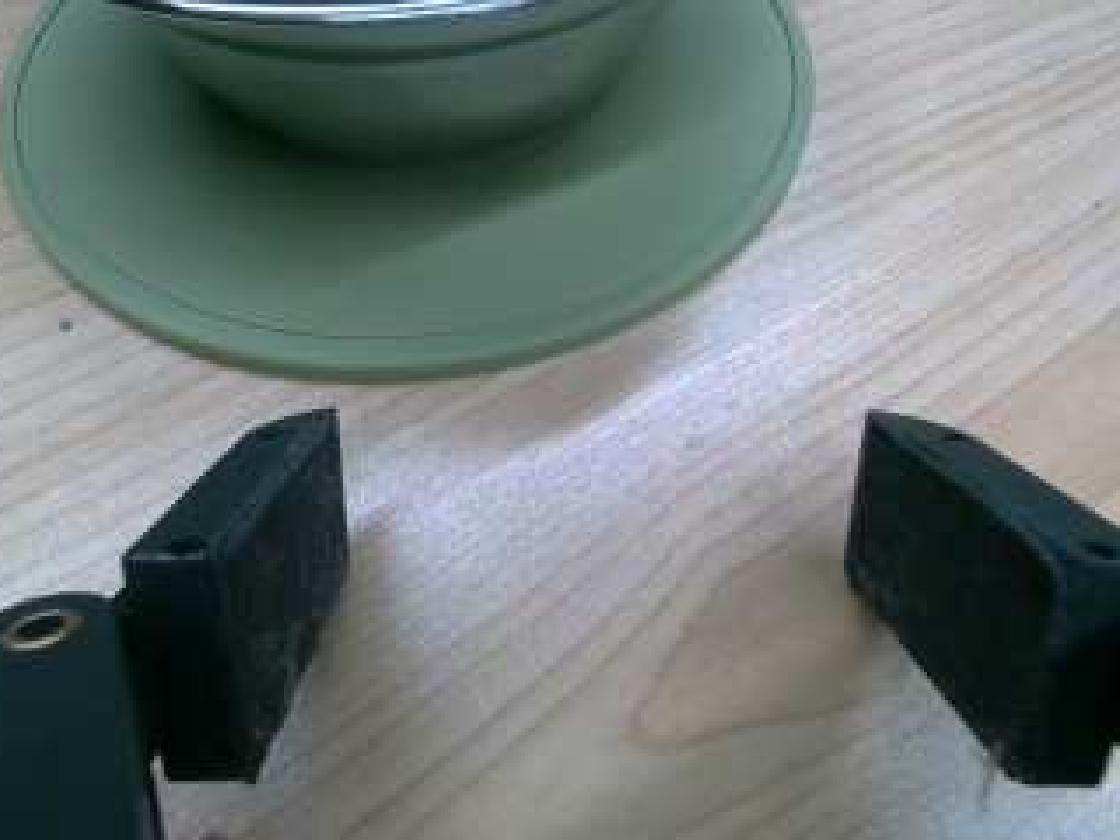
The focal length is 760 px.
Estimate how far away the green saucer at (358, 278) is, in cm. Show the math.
Physical size ≈ 13.8 cm
Edge pixels: (8, 190), (782, 190)
Apparent size = 782 - 8 = 774 px
Distance from the camera = focal length * physical size / apparent size = 760 * 13.8 / 774 = 13.6 cm
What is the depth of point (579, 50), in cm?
11.4
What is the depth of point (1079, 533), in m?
0.06
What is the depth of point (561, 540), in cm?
10.6
